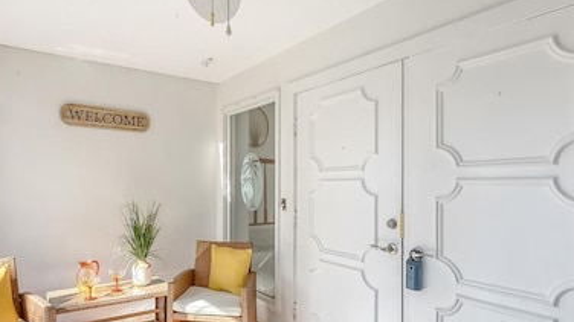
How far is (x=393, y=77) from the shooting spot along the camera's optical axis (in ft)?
7.59

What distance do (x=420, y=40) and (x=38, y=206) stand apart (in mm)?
3025

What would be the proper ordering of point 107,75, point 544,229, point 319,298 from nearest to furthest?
point 544,229, point 319,298, point 107,75

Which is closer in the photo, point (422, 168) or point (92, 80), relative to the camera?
point (422, 168)

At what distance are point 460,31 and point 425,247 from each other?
1136mm

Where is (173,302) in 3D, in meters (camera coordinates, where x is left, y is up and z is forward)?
(0.87, -1.07, 2.51)

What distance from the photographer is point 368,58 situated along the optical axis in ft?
8.04

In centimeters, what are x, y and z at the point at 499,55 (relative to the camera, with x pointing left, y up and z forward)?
(-96, 47, 191)

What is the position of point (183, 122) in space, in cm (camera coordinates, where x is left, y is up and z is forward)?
(109, 38, 365)

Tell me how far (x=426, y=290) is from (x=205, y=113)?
269 centimetres

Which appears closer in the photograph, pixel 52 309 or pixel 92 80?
pixel 52 309

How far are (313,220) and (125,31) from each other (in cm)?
198

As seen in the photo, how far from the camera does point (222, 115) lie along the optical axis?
3827 mm

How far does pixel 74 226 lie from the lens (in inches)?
113

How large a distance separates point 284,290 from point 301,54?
1.91 m

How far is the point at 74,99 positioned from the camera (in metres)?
2.97

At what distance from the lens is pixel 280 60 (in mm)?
3140

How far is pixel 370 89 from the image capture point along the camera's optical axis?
243cm

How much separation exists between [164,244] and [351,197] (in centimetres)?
197

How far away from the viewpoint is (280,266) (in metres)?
3.01

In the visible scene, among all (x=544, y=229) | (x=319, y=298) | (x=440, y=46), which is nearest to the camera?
(x=544, y=229)

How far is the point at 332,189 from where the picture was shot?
2644 mm

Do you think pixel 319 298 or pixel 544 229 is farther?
pixel 319 298
